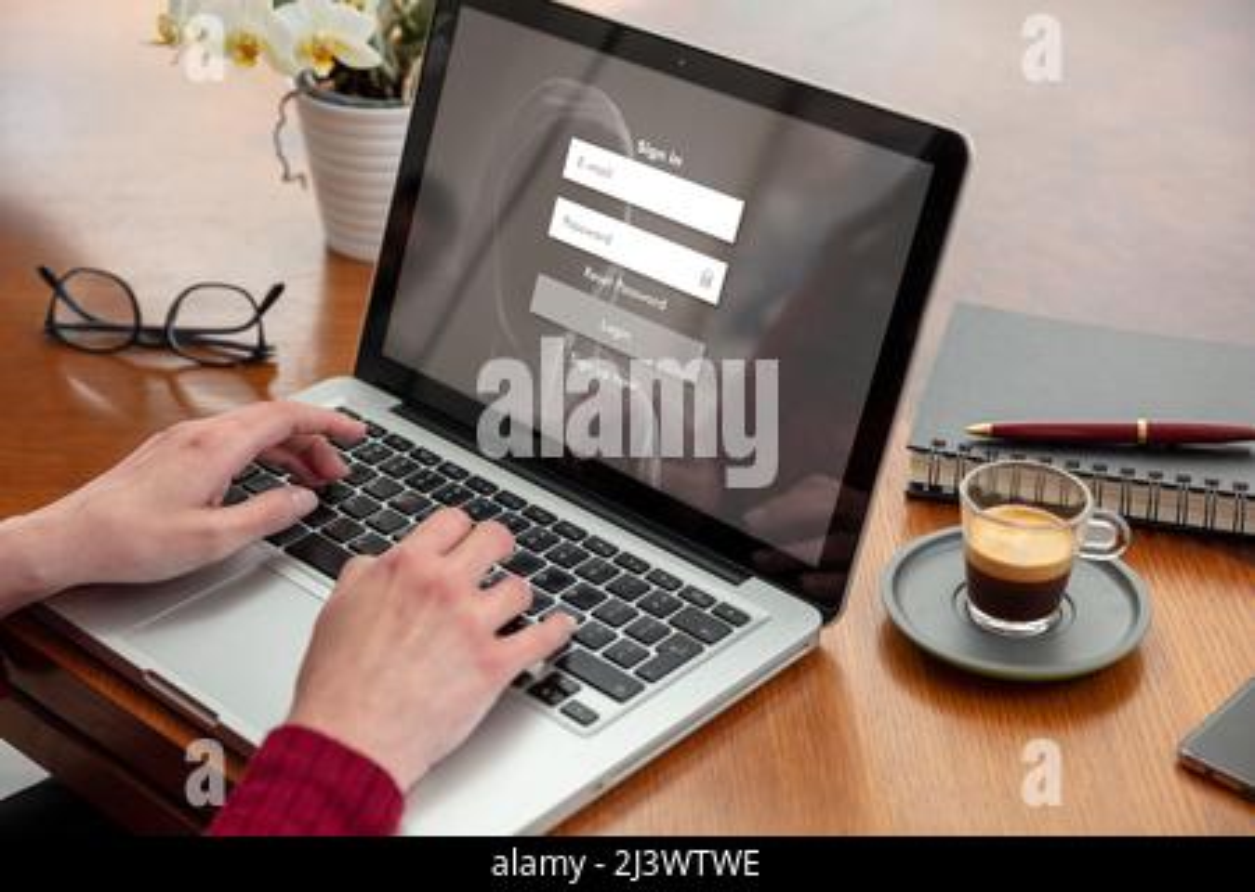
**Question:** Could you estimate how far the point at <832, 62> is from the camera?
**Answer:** ~2.02 m

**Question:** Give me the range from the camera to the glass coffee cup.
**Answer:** ~1.36 m

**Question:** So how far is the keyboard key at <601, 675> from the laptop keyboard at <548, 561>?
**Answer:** ~0.10 m

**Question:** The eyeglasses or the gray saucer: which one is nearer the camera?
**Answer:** The gray saucer

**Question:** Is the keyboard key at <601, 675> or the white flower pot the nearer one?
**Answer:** The keyboard key

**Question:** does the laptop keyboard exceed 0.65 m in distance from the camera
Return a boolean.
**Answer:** True

